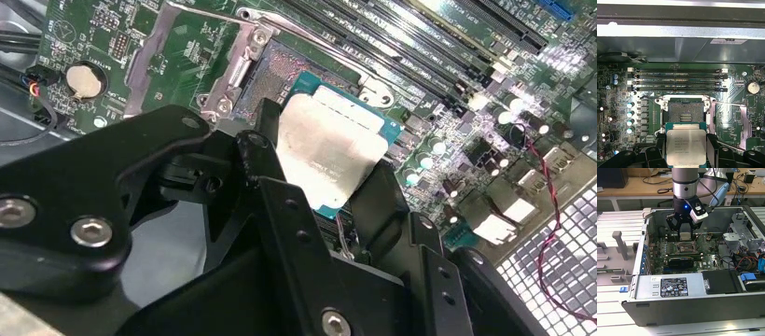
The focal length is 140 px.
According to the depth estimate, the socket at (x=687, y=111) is 0.23 m from the camera.
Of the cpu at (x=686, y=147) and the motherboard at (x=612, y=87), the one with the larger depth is the motherboard.
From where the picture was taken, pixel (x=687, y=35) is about 0.08 m away.
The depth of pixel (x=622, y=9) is 0.08 m.
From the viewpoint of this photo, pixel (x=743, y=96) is 0.24 m away.
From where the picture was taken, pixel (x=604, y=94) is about 0.23 m away.
